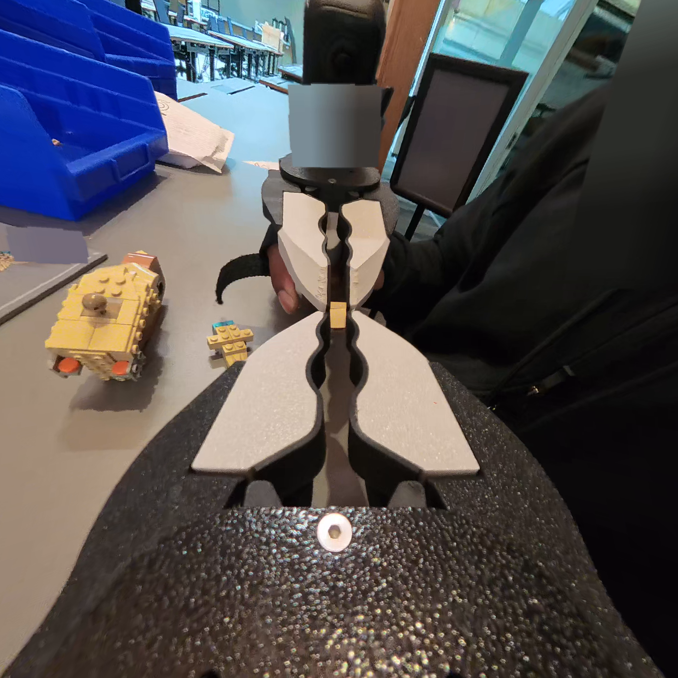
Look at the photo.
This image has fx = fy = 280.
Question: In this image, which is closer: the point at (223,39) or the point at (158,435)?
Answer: The point at (158,435)

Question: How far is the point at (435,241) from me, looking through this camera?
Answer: About 42.3 centimetres

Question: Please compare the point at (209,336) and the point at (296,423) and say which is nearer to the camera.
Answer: The point at (296,423)

